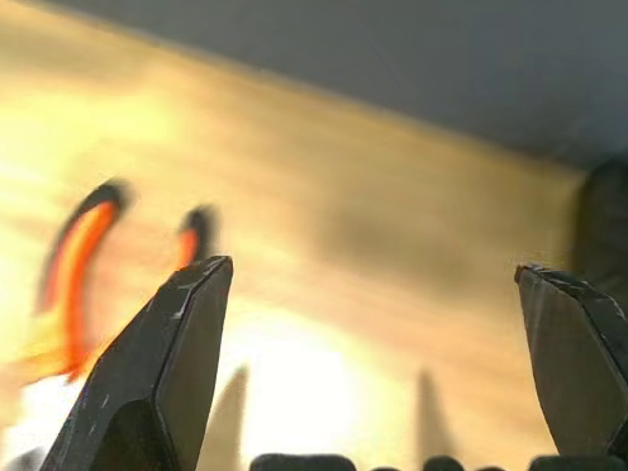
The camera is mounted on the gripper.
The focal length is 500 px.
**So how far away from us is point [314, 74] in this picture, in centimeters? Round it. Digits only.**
26

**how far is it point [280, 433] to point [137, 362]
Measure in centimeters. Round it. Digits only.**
13

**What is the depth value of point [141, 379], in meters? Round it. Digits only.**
0.08

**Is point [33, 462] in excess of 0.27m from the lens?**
Nope.

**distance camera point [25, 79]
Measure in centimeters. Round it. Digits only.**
27

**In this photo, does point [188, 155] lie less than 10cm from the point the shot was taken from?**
Nope.

